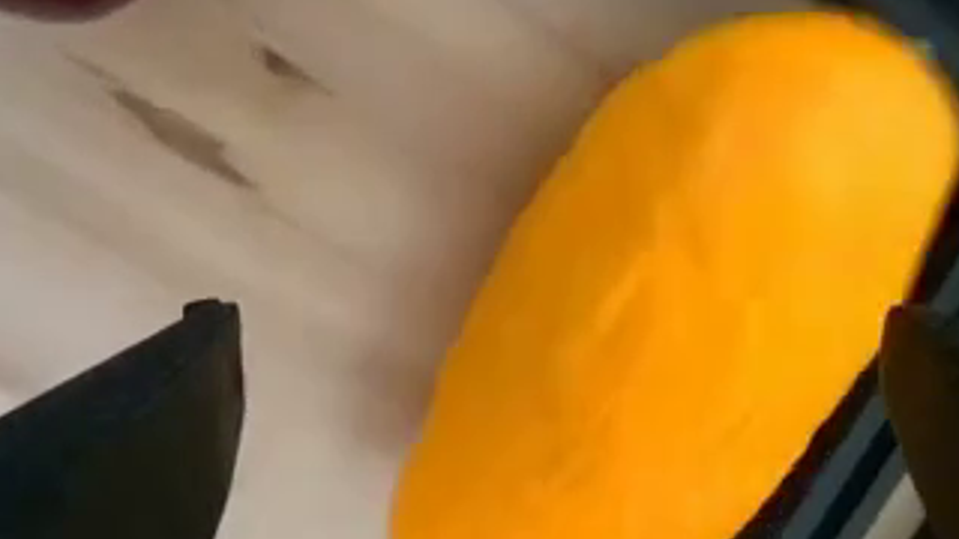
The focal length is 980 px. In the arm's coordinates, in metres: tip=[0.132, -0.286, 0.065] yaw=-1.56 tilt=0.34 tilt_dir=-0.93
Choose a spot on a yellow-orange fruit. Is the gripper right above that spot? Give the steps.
Yellow-orange fruit: at (690, 333)
Spot straight below the gripper: (438, 216)
Error right in the picture ~ 0.028 m
Error up in the picture ~ -0.010 m
Picture right, in the arm's axes = (cos(yaw), sin(yaw)) = (cos(-1.56), sin(-1.56)) = (0.011, -1.000)
Picture up, in the arm's axes = (-sin(yaw), cos(yaw)) = (1.000, 0.011)
Move = error right * picture right + error up * picture up = 0.028 * (0.011, -1.000) + (-0.010) * (1.000, 0.011) = (-0.010, -0.028) m
Target = tip + move = (0.132, -0.286) + (-0.010, -0.028) = (0.122, -0.314) m
Distance to move = sqrt((-0.010)**2 + (-0.028)**2) = 0.030 m
Lined up (within 0.02 m)? 0.030 >= 0.02, so no
